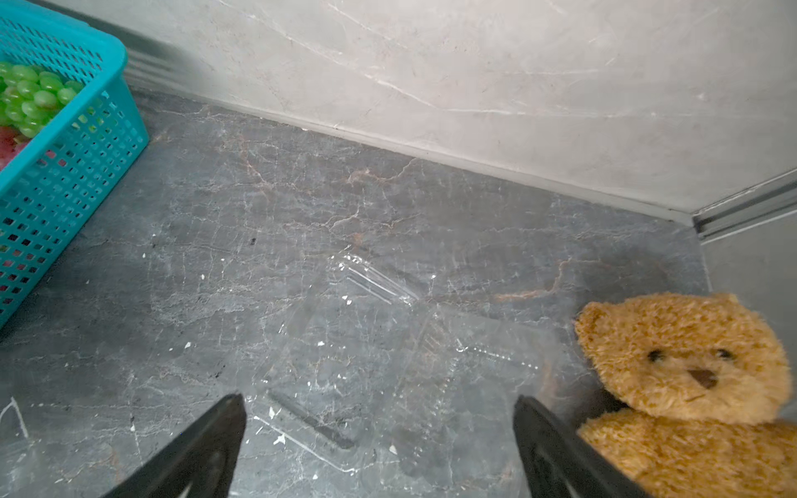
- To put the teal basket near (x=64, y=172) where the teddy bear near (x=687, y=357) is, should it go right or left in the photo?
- Right.
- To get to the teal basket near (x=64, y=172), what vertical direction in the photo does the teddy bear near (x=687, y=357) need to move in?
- Up.
